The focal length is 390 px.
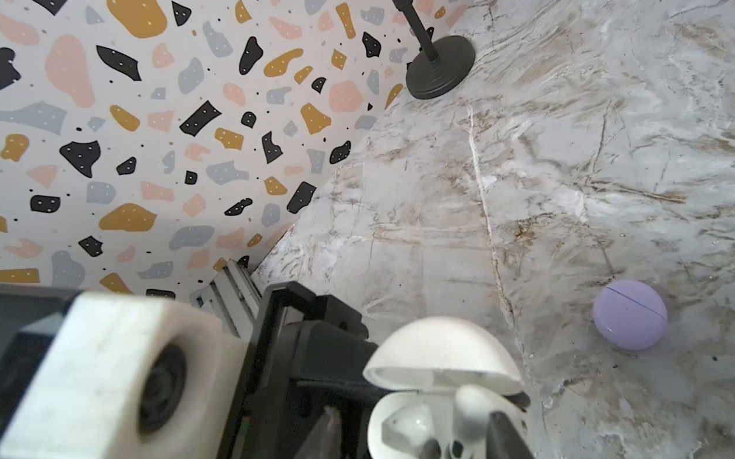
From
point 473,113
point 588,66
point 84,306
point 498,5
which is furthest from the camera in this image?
point 498,5

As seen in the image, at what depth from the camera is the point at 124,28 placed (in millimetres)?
500

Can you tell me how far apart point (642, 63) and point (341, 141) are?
1.510 ft

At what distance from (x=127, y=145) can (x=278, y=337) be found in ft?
1.629

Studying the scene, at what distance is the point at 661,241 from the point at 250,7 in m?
0.562

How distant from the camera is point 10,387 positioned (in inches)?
3.28

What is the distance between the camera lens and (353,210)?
553 mm

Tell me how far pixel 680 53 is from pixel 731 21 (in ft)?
0.173

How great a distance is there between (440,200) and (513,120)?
0.423 feet

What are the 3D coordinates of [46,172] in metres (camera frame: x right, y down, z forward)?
(-0.380, -0.066, 0.519)

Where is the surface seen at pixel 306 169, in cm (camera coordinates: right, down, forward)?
(-9.9, -9.6, 68.2)

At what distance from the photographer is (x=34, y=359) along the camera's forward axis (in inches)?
3.37

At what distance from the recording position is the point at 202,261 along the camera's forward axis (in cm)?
65.5

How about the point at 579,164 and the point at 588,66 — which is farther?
the point at 588,66

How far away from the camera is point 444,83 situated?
1.819ft

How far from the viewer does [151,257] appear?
0.615 metres

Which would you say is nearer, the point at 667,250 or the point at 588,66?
the point at 667,250

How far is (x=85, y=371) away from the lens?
8.3cm

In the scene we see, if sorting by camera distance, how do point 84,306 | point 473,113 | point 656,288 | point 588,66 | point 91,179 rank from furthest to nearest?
point 91,179 → point 473,113 → point 588,66 → point 656,288 → point 84,306

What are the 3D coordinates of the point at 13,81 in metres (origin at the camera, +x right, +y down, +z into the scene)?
(-0.385, -0.154, 0.475)

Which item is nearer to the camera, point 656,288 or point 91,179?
point 656,288

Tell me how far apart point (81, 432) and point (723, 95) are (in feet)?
1.556

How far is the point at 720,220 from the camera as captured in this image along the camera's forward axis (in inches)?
11.00
